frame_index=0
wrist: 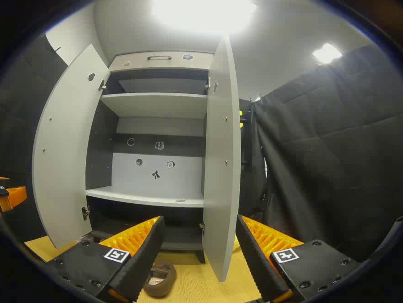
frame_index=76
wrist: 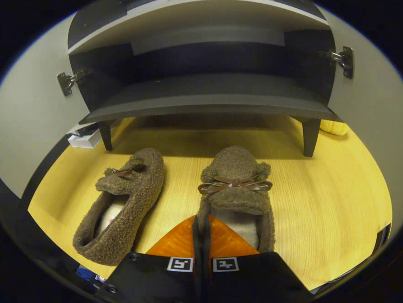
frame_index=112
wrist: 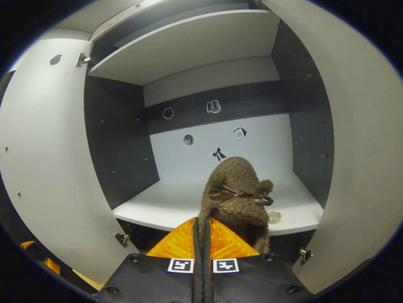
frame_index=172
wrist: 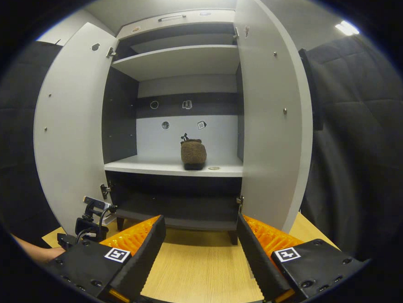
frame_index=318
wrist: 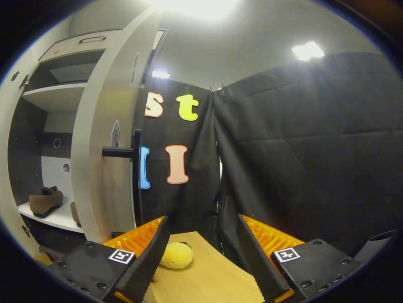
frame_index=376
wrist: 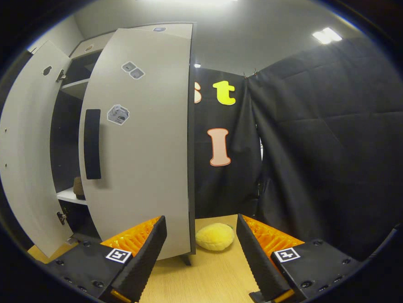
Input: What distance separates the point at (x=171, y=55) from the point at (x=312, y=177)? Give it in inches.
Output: 34.3
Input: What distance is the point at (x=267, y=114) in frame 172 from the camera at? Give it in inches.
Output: 8.3
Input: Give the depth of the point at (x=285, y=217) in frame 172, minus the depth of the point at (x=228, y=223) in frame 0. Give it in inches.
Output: -3.5
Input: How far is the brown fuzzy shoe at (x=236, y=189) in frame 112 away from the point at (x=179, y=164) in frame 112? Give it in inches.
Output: 16.0
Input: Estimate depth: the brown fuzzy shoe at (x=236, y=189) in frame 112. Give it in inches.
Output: 5.6
